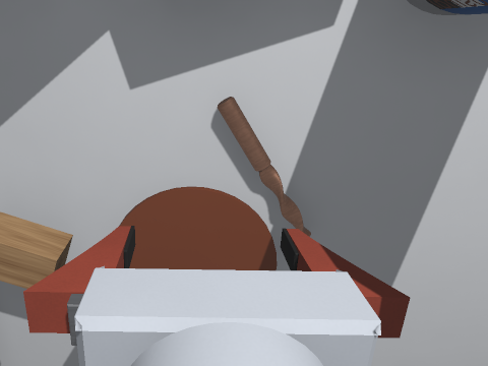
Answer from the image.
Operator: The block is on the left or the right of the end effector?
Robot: left
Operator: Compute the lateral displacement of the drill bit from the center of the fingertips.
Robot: 28 mm right
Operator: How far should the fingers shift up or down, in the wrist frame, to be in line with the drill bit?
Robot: 25 mm up
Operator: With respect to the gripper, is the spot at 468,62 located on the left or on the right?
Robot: right
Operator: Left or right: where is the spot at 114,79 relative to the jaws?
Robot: left
